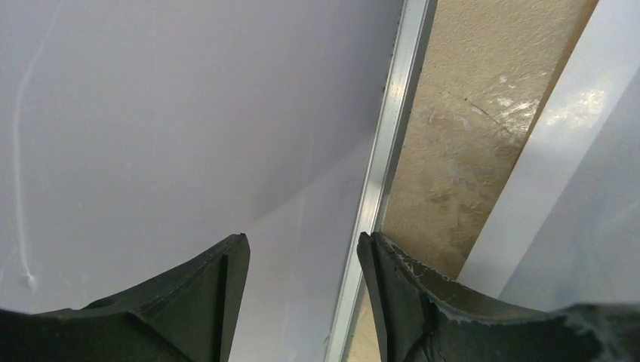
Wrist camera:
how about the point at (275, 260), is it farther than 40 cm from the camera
no
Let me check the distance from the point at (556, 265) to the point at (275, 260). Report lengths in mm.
132 mm
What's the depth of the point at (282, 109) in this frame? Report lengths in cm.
14.4 cm
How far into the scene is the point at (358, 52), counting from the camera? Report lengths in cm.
15.0 cm
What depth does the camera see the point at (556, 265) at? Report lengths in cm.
10.3 cm
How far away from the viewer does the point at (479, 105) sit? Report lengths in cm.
10.9 cm
